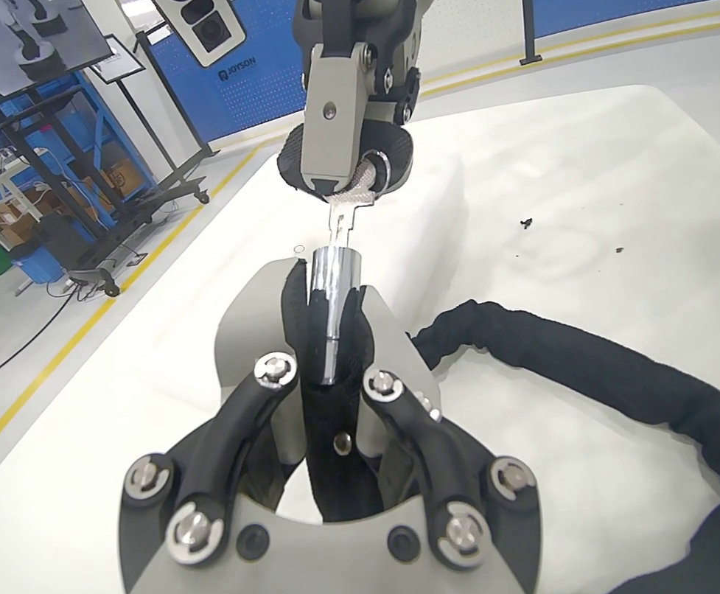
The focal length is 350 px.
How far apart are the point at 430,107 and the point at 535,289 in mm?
2545

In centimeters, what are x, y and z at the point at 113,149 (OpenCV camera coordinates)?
(-193.6, -116.4, 256.0)

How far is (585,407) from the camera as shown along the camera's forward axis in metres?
0.20

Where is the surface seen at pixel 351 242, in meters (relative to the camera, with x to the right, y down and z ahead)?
(-0.008, -0.048, 0.312)

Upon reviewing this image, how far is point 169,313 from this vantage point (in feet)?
0.99

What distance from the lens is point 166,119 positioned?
123.30 inches

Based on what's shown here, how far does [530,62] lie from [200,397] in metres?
3.07

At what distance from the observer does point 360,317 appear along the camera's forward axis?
11.6cm

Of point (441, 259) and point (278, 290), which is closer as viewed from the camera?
point (278, 290)

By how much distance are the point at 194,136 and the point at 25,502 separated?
3.93m

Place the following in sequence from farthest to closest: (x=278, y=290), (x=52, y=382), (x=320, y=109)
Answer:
1. (x=52, y=382)
2. (x=320, y=109)
3. (x=278, y=290)

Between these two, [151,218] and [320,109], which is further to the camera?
[151,218]

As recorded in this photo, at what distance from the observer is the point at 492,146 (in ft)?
1.48

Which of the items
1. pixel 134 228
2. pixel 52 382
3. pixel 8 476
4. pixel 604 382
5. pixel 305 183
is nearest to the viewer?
pixel 305 183

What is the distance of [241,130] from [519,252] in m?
3.59

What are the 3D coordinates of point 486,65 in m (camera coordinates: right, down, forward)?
(0.935, -1.705, 2.589)

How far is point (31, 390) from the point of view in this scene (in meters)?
1.44

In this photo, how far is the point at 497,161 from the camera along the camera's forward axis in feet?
1.38

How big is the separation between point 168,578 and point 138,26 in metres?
4.20

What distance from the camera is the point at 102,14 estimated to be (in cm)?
248.6

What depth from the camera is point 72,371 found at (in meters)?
1.45

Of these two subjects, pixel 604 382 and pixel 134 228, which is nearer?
pixel 604 382

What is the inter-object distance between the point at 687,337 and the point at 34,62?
8.912 feet
